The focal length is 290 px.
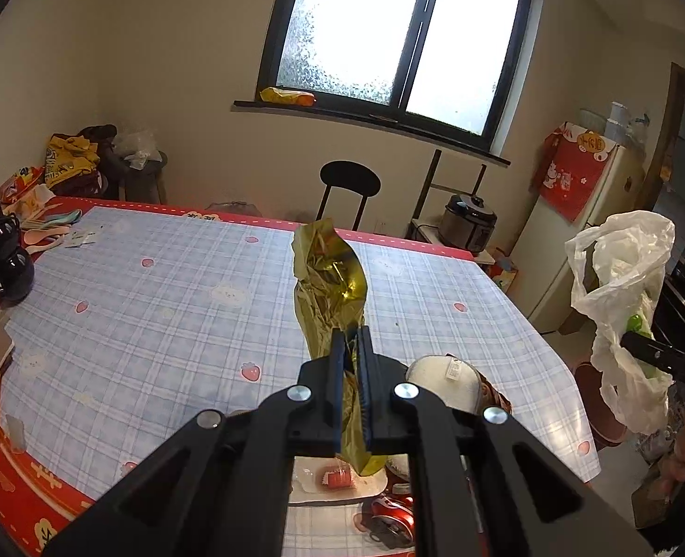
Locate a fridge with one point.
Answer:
(576, 227)

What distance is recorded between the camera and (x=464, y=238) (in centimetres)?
130.5

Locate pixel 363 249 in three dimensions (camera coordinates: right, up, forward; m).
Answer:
(0.046, 0.064, 0.631)

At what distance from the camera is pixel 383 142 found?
4.255ft

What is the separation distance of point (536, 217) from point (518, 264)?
352mm

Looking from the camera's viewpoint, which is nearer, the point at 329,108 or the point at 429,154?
the point at 329,108

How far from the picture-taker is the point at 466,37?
1.06 m

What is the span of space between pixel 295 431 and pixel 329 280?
0.244 feet

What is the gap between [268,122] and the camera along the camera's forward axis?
1126mm

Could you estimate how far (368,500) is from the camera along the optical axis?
0.783 feet

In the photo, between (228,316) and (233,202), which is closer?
(228,316)

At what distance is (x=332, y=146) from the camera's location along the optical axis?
1.26 m

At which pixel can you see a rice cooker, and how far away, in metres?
[472, 221], 1.244 metres

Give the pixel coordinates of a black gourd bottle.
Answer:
[6, 256]

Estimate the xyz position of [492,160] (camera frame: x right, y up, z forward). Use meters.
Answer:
(0.900, 0.702, 1.442)

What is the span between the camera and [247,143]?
1166 mm

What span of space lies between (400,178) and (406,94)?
0.47 meters

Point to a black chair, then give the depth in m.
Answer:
(350,187), 1.087 m

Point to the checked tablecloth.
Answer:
[162, 302]

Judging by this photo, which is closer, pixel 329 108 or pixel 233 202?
pixel 329 108

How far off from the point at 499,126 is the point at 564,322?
4.860 ft

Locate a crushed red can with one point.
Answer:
(391, 519)

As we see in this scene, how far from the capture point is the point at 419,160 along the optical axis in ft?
4.57
